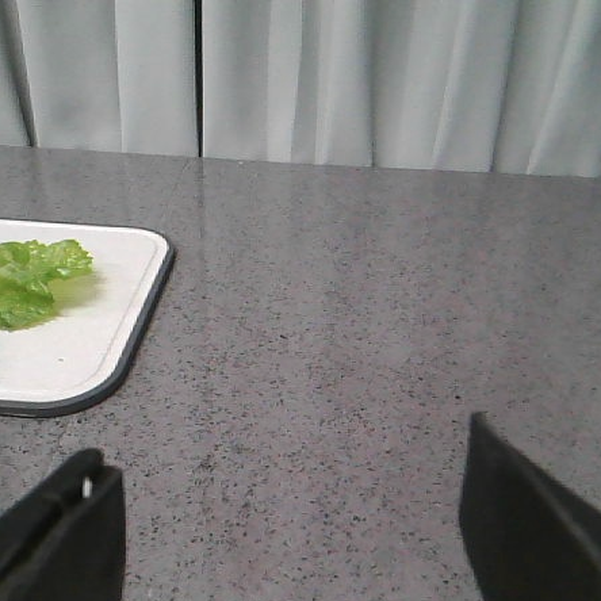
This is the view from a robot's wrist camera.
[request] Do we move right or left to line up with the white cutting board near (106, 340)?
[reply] Left.
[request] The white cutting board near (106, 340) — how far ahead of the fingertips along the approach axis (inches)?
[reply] Roughly 12.5 in.
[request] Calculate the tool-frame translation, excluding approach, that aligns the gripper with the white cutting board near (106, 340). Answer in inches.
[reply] Left 4.7 in; down 4.2 in.
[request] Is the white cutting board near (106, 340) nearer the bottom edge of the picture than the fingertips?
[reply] No.
